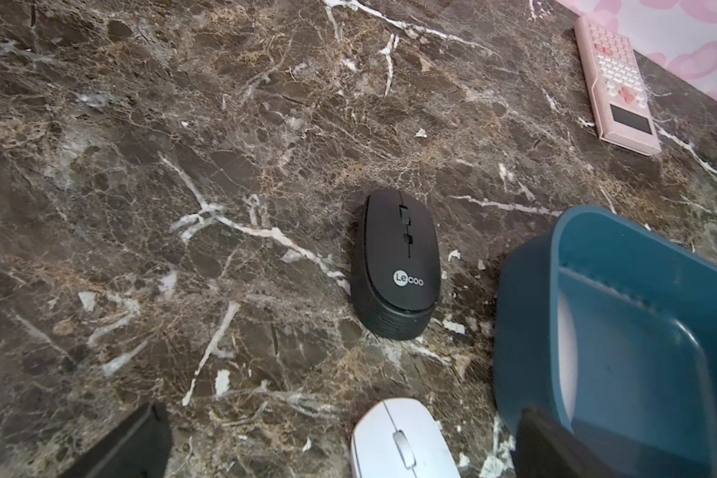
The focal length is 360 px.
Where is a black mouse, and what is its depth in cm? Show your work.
Position in the image: (396, 265)
Edges: (391, 338), (402, 191)
Apparent span = sqrt((402 - 391)^2 + (338 - 191)^2) = 147 px
Physical span ≈ 9.5 cm
Depth = focal length * physical span / apparent span = 360 * 9.5 / 147 = 23.3 cm
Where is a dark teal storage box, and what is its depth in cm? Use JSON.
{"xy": [698, 412], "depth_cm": 30.2}
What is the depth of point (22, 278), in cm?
18.8
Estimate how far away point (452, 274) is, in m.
0.274
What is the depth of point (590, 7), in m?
0.485
